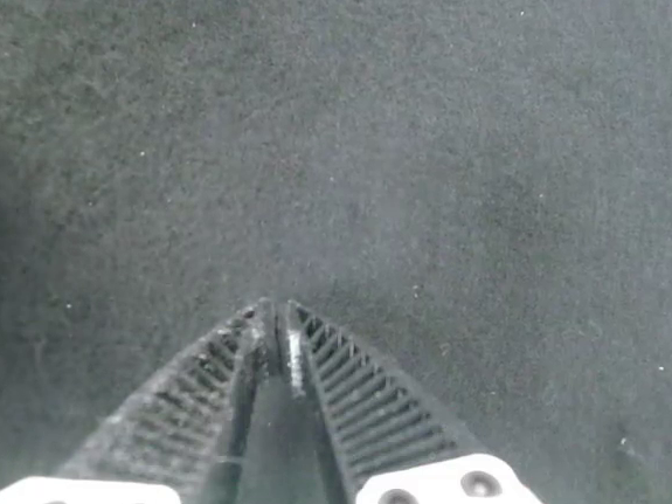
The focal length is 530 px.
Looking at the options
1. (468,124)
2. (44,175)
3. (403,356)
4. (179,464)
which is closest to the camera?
(179,464)

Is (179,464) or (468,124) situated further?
(468,124)

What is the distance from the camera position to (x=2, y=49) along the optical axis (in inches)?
5.48

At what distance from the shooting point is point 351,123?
0.175 metres

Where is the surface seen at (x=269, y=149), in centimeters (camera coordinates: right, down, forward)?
(-2.1, -3.2, 16.3)

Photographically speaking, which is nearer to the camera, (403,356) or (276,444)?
(276,444)

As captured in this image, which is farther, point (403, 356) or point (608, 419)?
point (608, 419)

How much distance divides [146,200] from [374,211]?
71 millimetres

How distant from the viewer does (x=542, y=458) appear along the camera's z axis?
183mm

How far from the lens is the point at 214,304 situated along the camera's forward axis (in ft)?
0.491

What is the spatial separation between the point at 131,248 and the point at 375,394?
8.1 centimetres

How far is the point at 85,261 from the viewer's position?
0.139 metres

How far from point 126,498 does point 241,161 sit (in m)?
0.106

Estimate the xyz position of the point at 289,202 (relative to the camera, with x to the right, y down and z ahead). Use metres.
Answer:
(-0.014, -0.015, 0.163)

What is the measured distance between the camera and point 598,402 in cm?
19.6

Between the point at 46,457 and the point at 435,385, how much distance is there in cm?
11.2

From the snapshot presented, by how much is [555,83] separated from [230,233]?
14.4cm

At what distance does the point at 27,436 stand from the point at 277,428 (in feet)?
0.205

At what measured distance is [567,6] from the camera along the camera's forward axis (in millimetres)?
221

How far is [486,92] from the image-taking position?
0.651 ft

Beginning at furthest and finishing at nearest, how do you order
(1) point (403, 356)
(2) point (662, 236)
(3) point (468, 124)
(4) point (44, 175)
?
1. (2) point (662, 236)
2. (3) point (468, 124)
3. (1) point (403, 356)
4. (4) point (44, 175)

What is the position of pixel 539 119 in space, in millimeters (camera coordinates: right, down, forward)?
(78, -51, 206)

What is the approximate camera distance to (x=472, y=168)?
19.1 centimetres
